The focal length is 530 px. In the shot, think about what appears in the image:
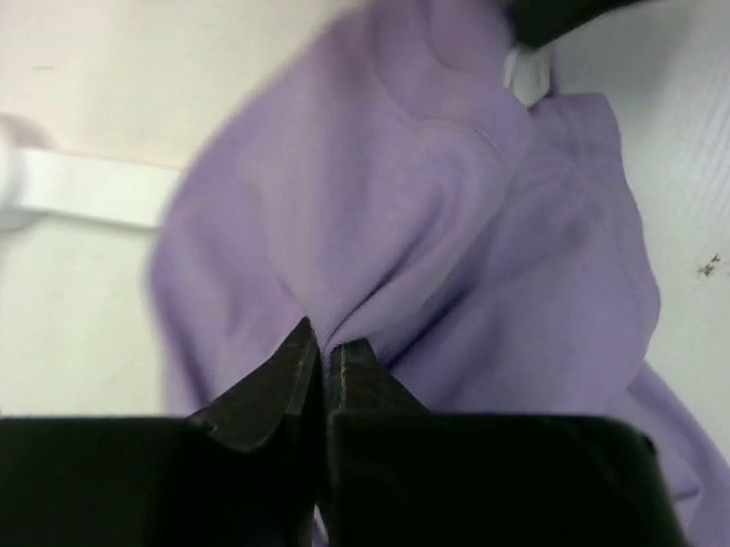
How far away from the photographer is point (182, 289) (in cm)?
20.9

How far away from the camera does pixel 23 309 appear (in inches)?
10.62

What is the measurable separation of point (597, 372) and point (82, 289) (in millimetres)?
241

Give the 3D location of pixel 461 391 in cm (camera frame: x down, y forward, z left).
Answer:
(4.3, 19.1, -3.5)

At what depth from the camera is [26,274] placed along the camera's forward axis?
10.55 inches

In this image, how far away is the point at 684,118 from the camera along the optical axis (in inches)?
8.42

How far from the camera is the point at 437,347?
19.4 centimetres

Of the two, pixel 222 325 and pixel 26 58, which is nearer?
pixel 222 325

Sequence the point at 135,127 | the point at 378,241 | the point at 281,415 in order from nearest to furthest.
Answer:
1. the point at 281,415
2. the point at 378,241
3. the point at 135,127

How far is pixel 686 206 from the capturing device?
216 mm

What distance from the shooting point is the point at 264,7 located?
23.8cm

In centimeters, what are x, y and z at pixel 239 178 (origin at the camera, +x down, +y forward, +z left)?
(-3.7, 20.2, 4.9)

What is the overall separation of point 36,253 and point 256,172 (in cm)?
15.0

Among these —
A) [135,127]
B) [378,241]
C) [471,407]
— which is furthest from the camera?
[135,127]

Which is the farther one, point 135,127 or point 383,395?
point 135,127

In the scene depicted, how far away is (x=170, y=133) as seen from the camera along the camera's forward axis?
0.249m

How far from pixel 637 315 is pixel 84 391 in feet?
0.861

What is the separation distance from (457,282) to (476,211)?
58mm

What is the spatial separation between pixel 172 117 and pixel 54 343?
0.133m

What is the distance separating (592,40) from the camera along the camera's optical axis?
0.217 m

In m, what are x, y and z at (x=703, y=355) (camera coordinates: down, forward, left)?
(0.034, 0.219, -0.140)

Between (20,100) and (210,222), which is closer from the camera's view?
(210,222)

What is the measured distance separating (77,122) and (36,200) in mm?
45
